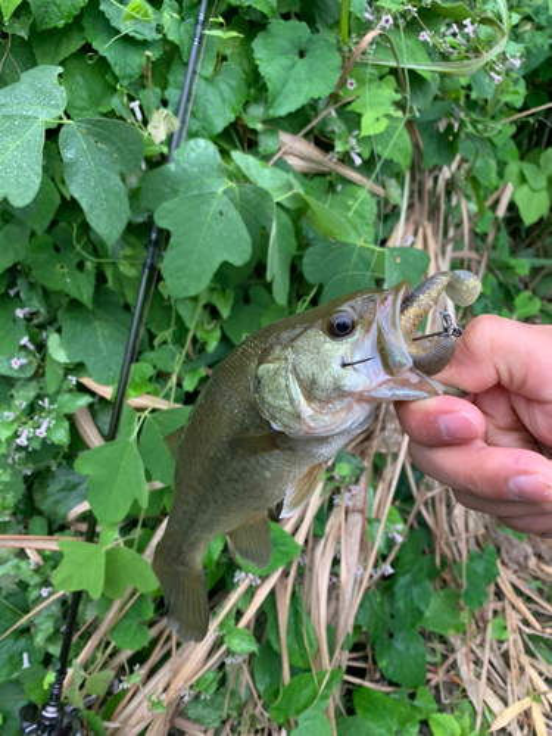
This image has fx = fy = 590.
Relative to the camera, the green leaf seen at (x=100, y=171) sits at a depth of thirty-seven centimetres.
